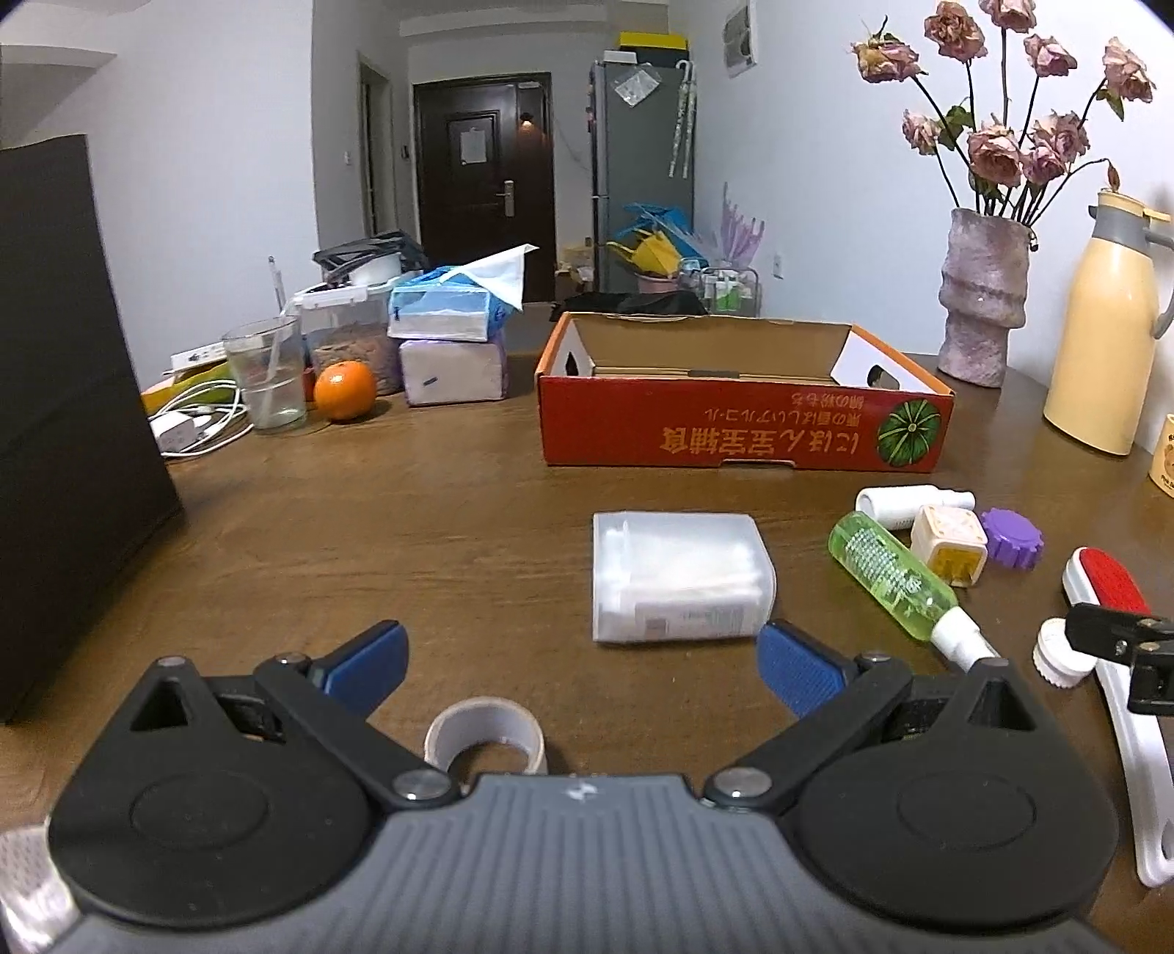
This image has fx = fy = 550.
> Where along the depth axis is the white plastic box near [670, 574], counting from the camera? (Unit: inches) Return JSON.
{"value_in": 9.4}
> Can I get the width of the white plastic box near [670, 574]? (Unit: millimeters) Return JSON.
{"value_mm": 83}
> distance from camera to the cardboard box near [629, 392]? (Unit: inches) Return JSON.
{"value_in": 14.7}
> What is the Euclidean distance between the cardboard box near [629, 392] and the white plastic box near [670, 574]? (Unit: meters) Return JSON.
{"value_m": 0.170}
